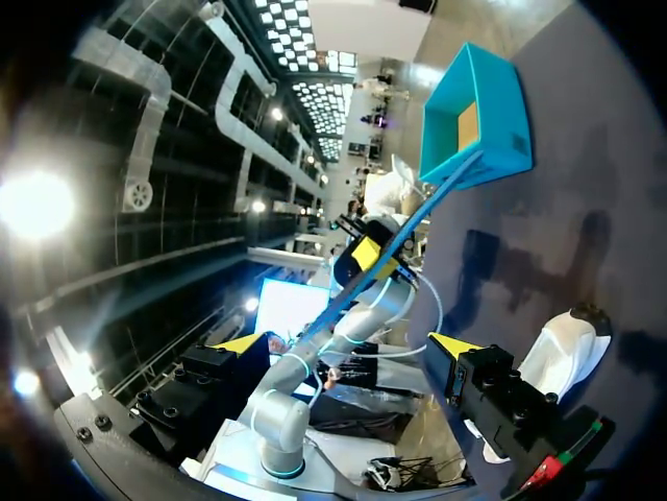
Operator: Would you say the spot at (190, 336) is behind the spot at (280, 398), depth-wise, from the camera's view?
A: No
B: Yes
Robot: B: Yes
Operator: Now find how far the spot at (453, 281) is from the spot at (280, 398).
A: 1.9 feet
B: 3.9 feet
Robot: A: 1.9 feet
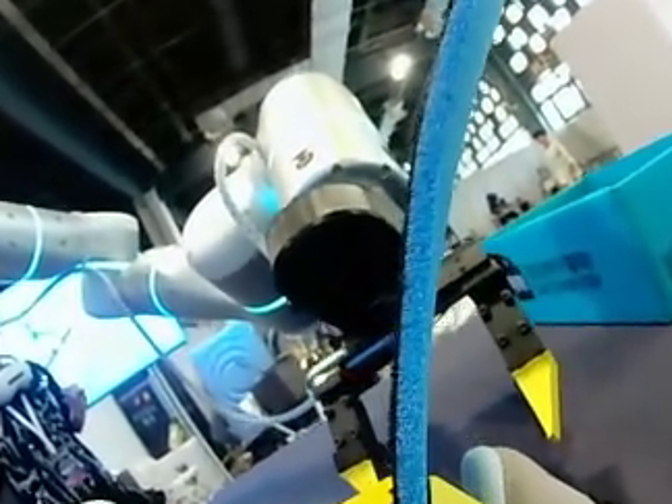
Operator: Would you say the spot at (73, 496) is behind the spot at (592, 88), depth-wise, from the camera's view?
A: Yes
B: No
Robot: B: No
Operator: Now find how far the spot at (162, 189) is from the spot at (592, 88).
A: 13.5 feet
B: 22.2 feet
C: 8.2 feet
Robot: B: 22.2 feet
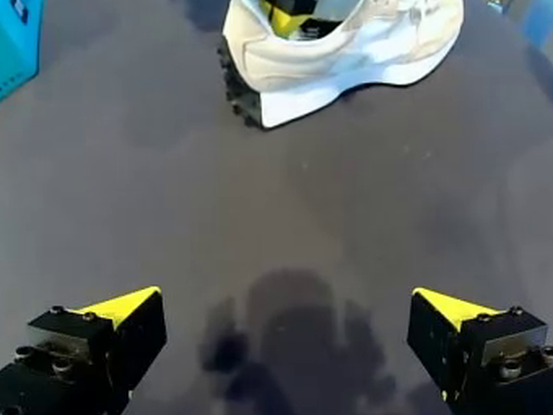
Operator: Now find how far the spot at (220, 326) is from the spot at (205, 75).
A: 0.5 feet
B: 0.3 feet
C: 0.1 feet
D: 0.8 feet
Robot: D: 0.8 feet
